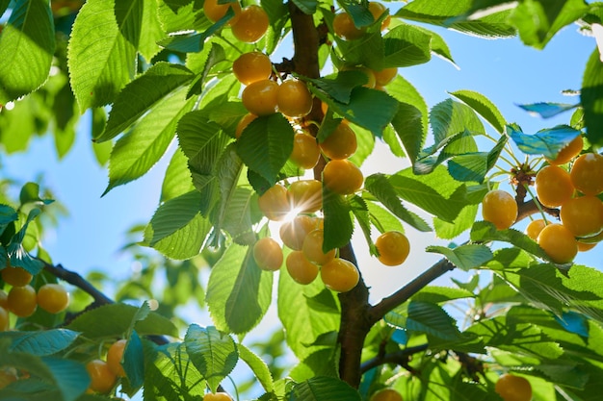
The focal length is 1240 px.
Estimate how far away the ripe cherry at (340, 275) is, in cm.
67.9
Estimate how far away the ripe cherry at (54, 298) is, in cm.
84.0
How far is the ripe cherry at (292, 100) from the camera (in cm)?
64.5
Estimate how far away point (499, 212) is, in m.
0.669
